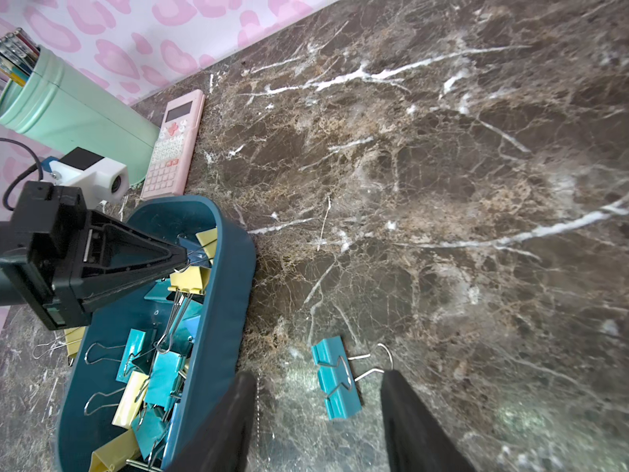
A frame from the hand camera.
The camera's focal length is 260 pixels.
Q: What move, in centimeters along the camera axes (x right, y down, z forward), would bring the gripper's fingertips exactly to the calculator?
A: (-20.1, -19.9, 30.1)
